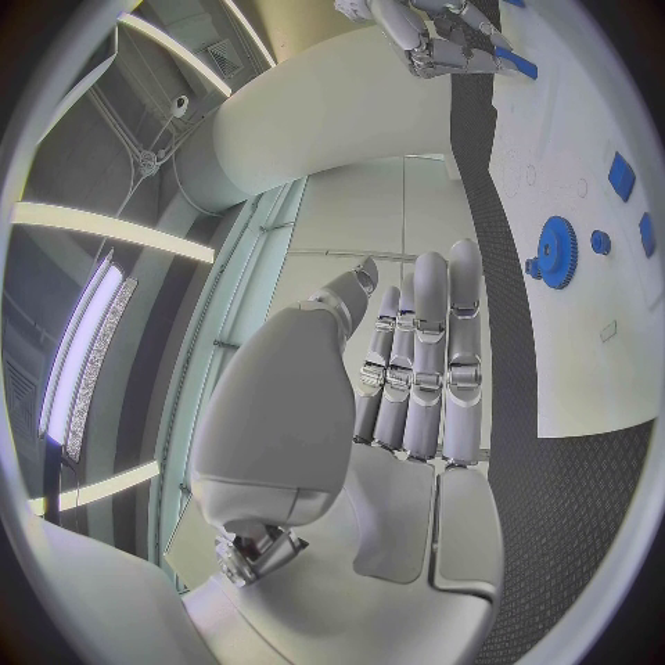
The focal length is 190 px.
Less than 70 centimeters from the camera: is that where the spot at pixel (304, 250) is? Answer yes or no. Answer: no
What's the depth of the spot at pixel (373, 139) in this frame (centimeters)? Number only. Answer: 84.7
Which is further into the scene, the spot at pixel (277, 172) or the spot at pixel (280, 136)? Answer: spot at pixel (277, 172)
